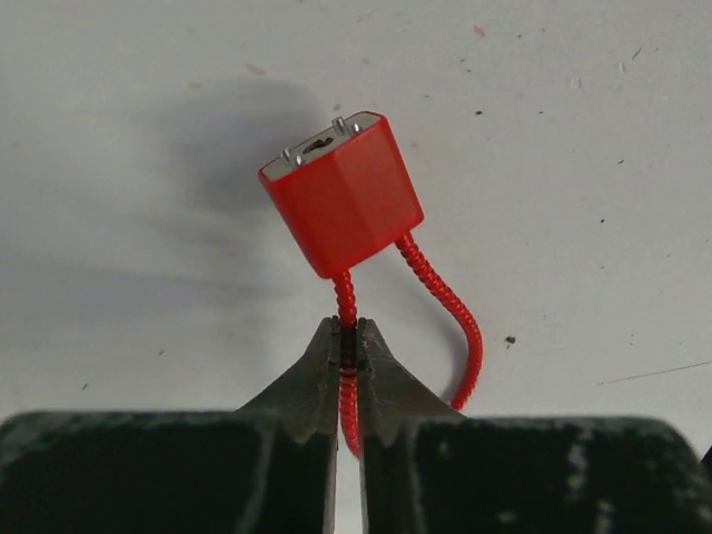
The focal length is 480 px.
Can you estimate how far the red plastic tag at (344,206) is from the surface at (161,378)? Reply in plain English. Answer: From the surface at (161,378) to the red plastic tag at (344,206) it is 12.1 centimeters.
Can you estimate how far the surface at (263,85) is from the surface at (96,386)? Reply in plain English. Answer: From the surface at (96,386) to the surface at (263,85) it is 13.8 centimeters.
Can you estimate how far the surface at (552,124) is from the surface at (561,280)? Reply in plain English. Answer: From the surface at (561,280) to the surface at (552,124) it is 5.9 centimeters.
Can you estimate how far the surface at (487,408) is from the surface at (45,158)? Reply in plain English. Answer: From the surface at (45,158) to the surface at (487,408) it is 19.0 centimeters.
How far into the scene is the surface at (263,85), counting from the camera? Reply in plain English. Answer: The distance from the camera to the surface at (263,85) is 13.6 centimeters.
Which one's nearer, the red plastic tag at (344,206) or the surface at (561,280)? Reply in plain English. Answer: In the comparison between the red plastic tag at (344,206) and the surface at (561,280), the closer to the camera is the red plastic tag at (344,206).
